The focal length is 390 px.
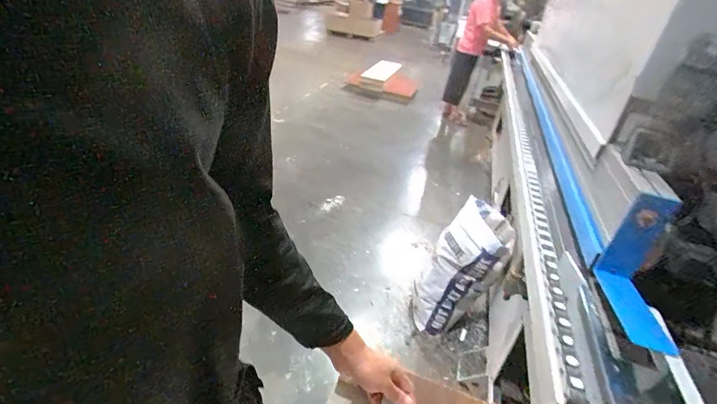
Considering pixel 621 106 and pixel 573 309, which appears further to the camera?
pixel 621 106

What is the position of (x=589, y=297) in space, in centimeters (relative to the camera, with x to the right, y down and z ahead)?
(53.0, 21.9, 88.9)

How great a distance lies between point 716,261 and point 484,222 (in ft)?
2.954

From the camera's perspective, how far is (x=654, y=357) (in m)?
0.712

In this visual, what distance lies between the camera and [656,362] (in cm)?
70.9

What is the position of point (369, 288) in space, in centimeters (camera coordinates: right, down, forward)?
(5.7, 45.2, 203.8)

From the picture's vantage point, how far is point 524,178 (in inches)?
57.32

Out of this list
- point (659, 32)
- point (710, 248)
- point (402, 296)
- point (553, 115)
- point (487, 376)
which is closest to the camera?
point (710, 248)

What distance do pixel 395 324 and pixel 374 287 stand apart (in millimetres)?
253

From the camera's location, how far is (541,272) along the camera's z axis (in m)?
0.965

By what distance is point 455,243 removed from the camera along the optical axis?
1775mm

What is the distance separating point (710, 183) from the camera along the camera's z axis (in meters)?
0.957

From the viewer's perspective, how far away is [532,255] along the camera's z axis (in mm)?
1069

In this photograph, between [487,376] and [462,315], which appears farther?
[462,315]

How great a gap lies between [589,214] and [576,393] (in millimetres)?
551

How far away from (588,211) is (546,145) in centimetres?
74.3

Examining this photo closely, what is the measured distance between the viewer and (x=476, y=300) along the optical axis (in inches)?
77.12

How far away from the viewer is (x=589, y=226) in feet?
3.416

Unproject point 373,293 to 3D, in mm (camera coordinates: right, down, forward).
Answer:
(75, 471, 2001)

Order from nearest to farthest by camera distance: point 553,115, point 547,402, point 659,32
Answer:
1. point 547,402
2. point 659,32
3. point 553,115

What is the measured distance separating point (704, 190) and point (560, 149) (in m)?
0.538

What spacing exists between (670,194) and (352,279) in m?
1.544
